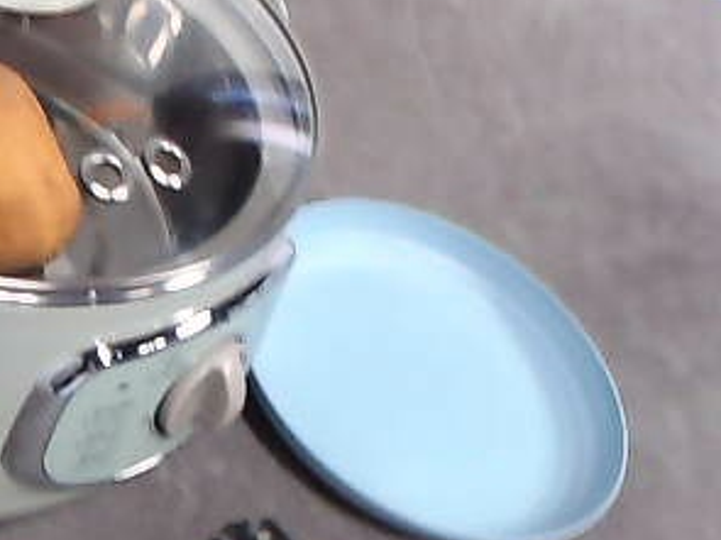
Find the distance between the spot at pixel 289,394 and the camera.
Depth: 479 mm.
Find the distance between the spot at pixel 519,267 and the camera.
Depth: 588 mm.
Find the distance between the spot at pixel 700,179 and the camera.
Depth: 798 mm.
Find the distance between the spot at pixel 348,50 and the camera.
Depth: 715 mm.
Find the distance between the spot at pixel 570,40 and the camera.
Depth: 864 mm.
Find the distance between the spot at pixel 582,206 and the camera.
Depth: 706 mm.
